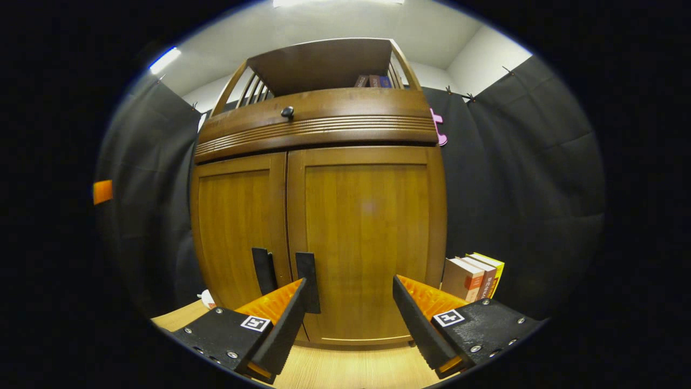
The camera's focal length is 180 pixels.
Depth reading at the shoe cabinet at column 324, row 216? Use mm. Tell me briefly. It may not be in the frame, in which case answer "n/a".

About 307mm.

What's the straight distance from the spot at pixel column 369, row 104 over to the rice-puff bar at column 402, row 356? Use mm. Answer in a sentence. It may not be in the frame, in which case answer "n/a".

n/a

